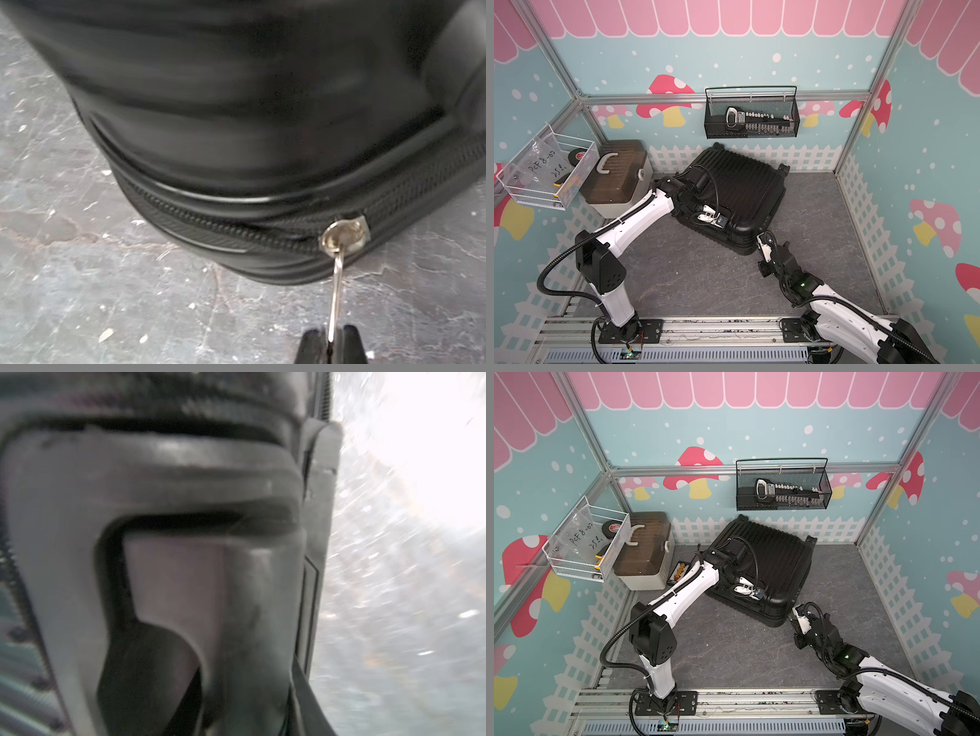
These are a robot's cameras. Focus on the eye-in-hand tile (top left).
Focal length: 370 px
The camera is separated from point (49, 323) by 0.225 m.
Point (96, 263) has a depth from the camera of 0.234 m.
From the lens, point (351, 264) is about 0.200 m away.
